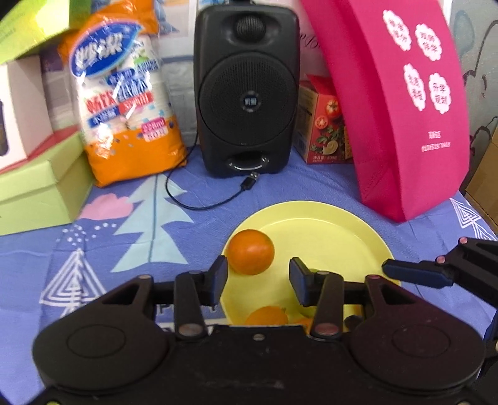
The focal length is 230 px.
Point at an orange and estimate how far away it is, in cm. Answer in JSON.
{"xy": [249, 253], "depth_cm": 19.9}
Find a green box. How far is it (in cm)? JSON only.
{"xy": [59, 198], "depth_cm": 20.7}
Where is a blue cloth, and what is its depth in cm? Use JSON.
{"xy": [130, 231], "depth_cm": 24.1}
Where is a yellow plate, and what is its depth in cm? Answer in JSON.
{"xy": [331, 239], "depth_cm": 25.6}
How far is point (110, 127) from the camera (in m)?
0.247
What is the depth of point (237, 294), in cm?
19.8
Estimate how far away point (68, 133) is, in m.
0.249
